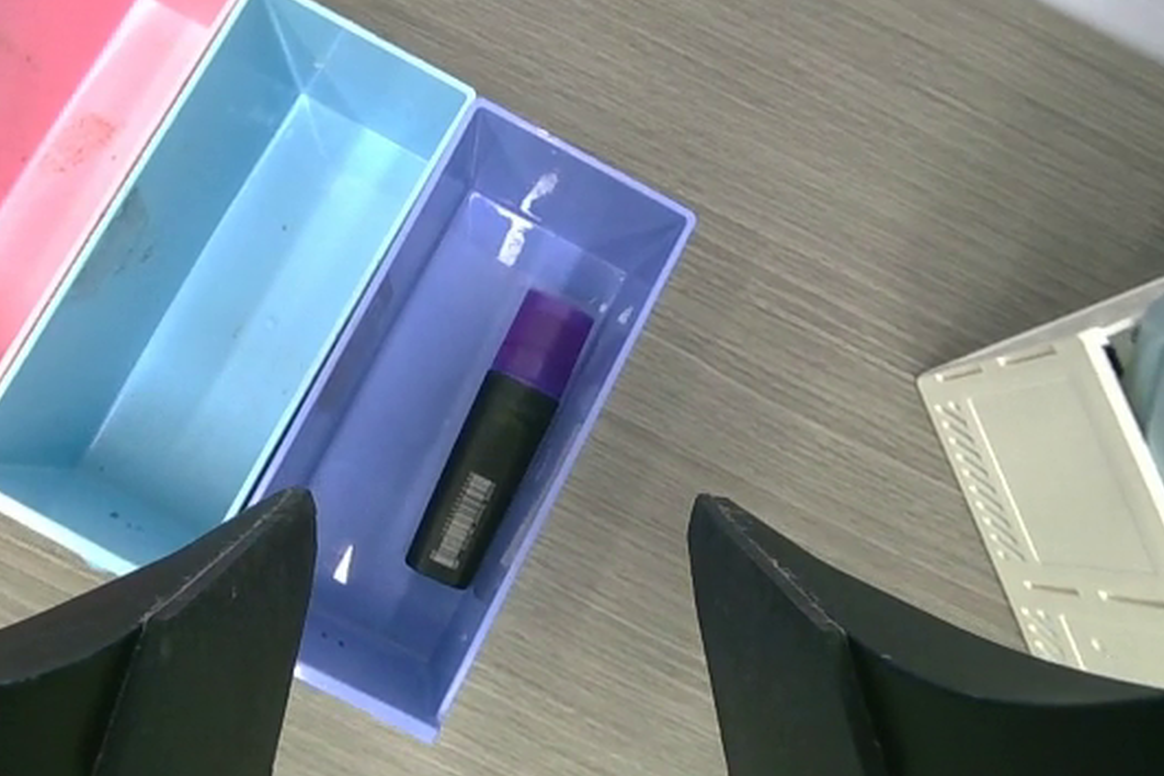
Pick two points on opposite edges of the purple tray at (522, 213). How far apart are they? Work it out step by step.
Actual size ≈ 16.6 cm
Edge pixels: (311, 682), (579, 152)
Size in the image = sqrt((579 - 311)^2 + (682 - 152)^2) = 594 px
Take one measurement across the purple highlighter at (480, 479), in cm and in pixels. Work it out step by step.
Actual size ≈ 10.4 cm
Edge pixels: (434, 579), (563, 303)
Size in the image = sqrt((563 - 434)^2 + (579 - 303)^2) = 305 px
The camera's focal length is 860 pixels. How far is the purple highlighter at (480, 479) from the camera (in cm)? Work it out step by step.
Distance = focal length * actual size / size in the image = 860 * 10.4 / 305 = 29.3 cm
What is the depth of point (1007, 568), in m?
0.31
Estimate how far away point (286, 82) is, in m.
0.30
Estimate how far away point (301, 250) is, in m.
0.31
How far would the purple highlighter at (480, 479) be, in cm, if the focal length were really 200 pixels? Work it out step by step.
Distance = focal length * actual size / size in the image = 200 * 10.4 / 305 = 6.8 cm
